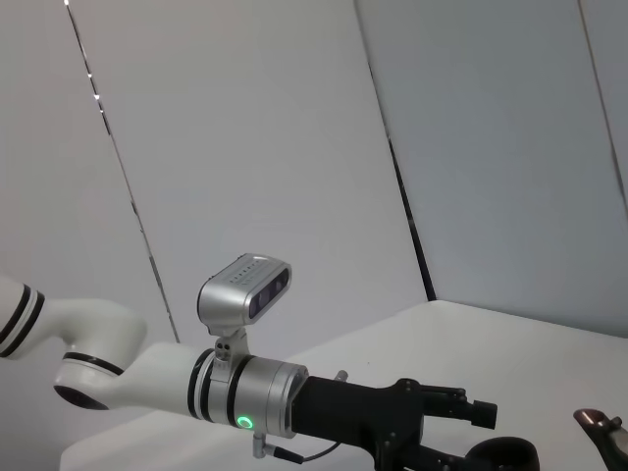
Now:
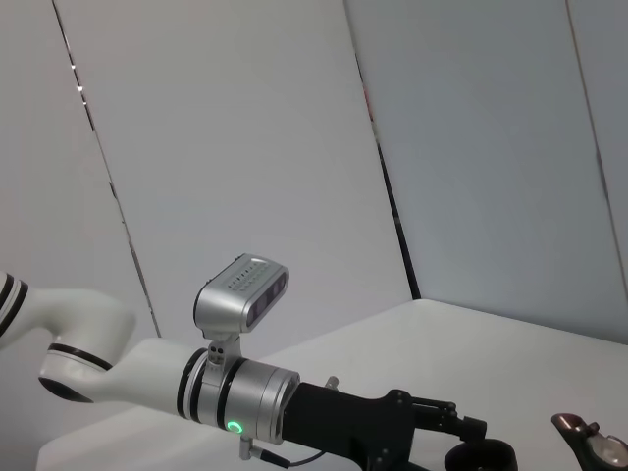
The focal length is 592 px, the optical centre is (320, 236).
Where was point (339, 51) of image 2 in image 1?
[350, 55]
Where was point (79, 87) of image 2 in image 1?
[96, 95]
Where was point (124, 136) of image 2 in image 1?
[140, 143]
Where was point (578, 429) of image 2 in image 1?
[601, 424]
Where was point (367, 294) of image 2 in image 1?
[382, 296]
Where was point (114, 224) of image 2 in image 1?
[132, 229]
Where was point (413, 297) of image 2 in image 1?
[428, 299]
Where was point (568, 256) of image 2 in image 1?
[585, 254]
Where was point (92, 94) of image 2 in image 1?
[109, 102]
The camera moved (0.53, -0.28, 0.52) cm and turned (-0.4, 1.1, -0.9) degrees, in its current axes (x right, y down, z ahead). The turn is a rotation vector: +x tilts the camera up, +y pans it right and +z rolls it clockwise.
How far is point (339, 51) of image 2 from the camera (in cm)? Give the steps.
Match in image 1: (350, 55)
Lens distortion: small
Corrected for the turn = (350, 55) rotated by (0.4, -1.1, 0.9) degrees = (342, 51)
Disparity in x = 342 - 339 = 3 px, too small to triangulate
Estimated depth ≈ 92.8 cm
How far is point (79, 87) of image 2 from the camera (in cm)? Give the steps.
Match in image 1: (96, 95)
Lens distortion: small
Corrected for the turn = (96, 95) rotated by (0.4, -1.1, 0.9) degrees = (85, 86)
Disparity in x = 85 - 79 = 6 px, too small to triangulate
Estimated depth ≈ 79.0 cm
